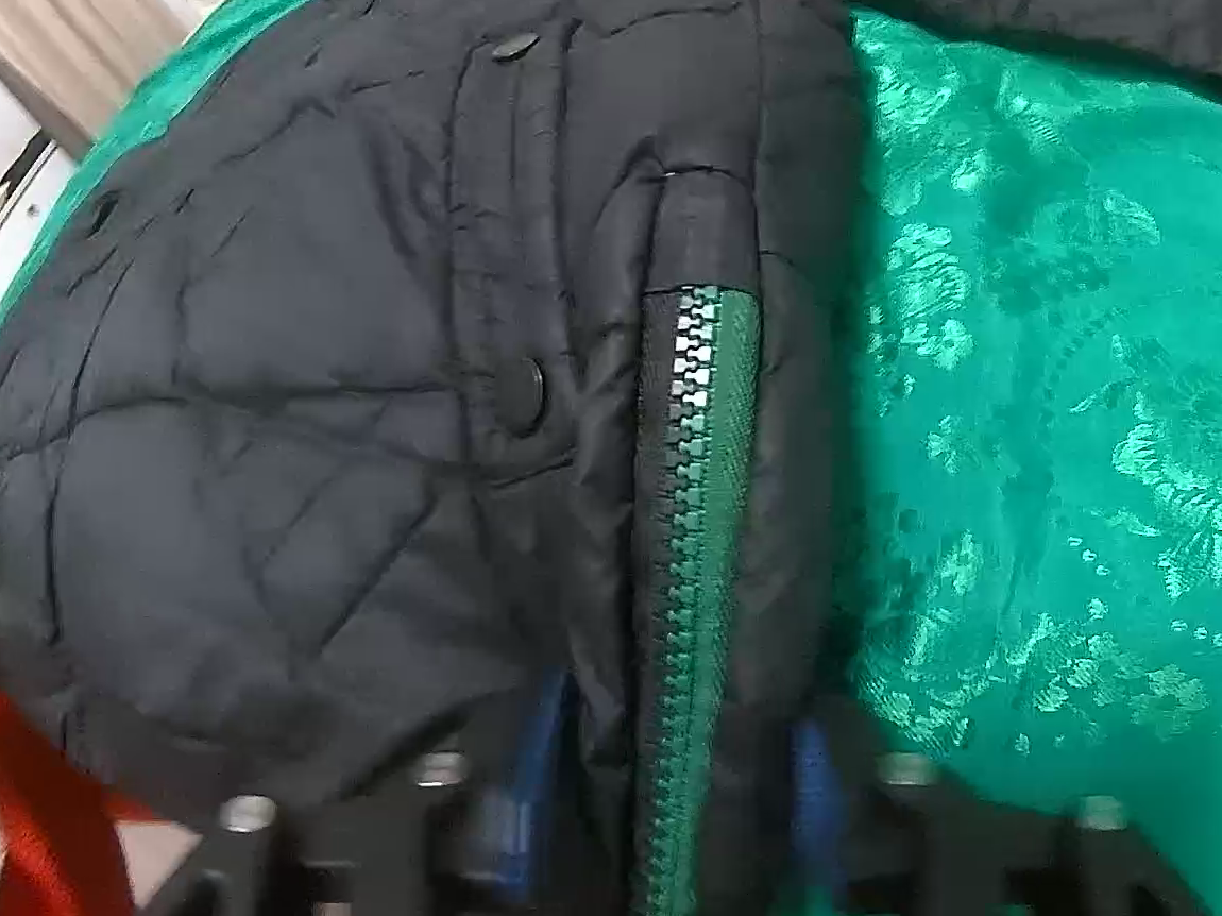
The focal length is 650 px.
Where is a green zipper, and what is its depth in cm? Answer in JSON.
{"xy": [717, 324], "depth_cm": 9.0}
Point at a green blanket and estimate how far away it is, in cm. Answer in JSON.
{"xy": [1178, 541], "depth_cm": 9.1}
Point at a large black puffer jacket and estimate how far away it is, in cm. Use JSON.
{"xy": [417, 387], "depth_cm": 12.2}
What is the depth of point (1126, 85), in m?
0.128
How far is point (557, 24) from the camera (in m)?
0.137
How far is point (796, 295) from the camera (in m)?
0.098
